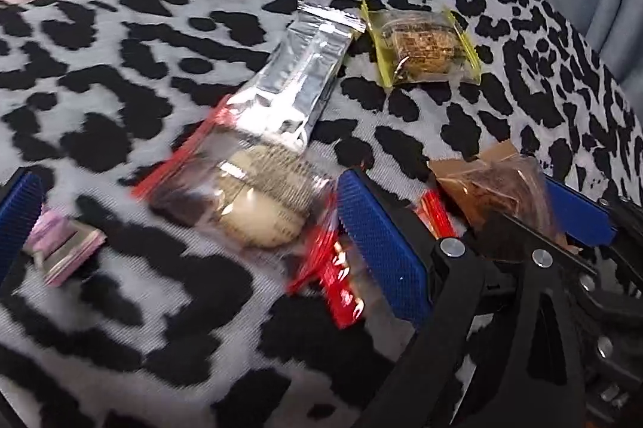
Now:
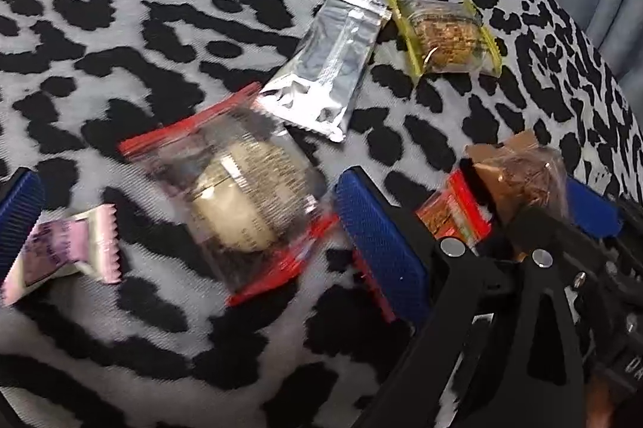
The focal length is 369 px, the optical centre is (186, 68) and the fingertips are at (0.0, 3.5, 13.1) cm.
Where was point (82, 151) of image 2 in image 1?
[59, 160]
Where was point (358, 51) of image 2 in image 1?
[325, 64]
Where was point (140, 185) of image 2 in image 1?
[112, 191]
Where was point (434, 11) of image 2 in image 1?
[406, 21]
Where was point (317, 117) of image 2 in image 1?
[278, 129]
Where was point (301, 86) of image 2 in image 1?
[264, 99]
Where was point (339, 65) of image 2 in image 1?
[304, 79]
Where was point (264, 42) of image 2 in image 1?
[235, 58]
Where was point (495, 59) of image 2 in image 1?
[473, 66]
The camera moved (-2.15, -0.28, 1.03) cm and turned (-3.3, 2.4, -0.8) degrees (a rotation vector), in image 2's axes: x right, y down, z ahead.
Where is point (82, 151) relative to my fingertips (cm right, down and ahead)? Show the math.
Same point in image 1: (59, 160)
Lens distortion: too large to triangulate
Depth by eye ≈ 14.5 cm
Right of the camera ≈ -4.3 cm
Down from the camera ≈ 3.4 cm
From the fingertips = (right, down, depth) − fingertips = (-4.3, 3.4, 14.5) − (0.0, 3.5, 13.1) = (-4.3, -0.1, 1.4) cm
Between the fingers? maybe
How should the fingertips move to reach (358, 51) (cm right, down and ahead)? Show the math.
Same point in image 1: (325, 64)
Lens distortion: too large to triangulate
Depth by eye ≈ 16.1 cm
Right of the camera ≈ 8.1 cm
Down from the camera ≈ -0.8 cm
From the fingertips = (right, down, depth) − fingertips = (8.1, -0.8, 16.1) − (0.0, 3.5, 13.1) = (8.1, -4.3, 3.0) cm
Between the fingers? no
